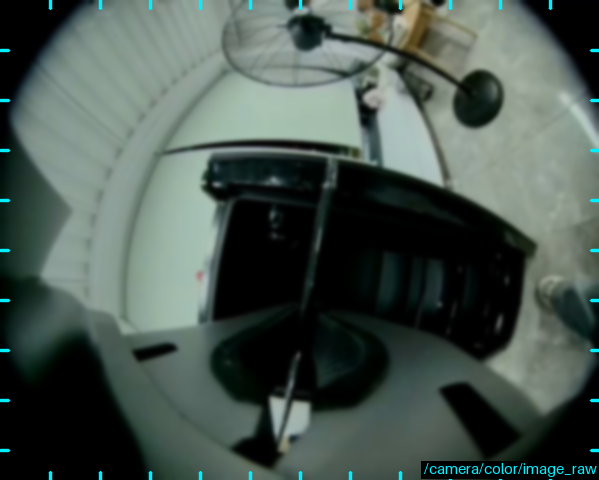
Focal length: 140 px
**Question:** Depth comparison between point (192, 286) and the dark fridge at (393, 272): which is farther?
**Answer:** point (192, 286)

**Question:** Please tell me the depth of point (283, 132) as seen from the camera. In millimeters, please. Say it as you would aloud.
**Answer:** eight hundred ninety-three millimetres

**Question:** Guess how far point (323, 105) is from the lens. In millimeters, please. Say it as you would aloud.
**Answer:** nine hundred forty-one millimetres

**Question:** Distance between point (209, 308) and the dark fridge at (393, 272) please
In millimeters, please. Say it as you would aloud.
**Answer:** five hundred sixty-six millimetres

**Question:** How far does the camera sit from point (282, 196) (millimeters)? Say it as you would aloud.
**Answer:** two hundred seventeen millimetres

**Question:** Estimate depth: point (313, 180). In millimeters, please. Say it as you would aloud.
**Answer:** one hundred seventy-six millimetres

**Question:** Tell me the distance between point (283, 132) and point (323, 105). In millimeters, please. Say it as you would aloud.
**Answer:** four hundred eighty-two millimetres

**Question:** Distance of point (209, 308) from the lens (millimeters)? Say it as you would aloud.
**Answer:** one hundred ninety-seven millimetres

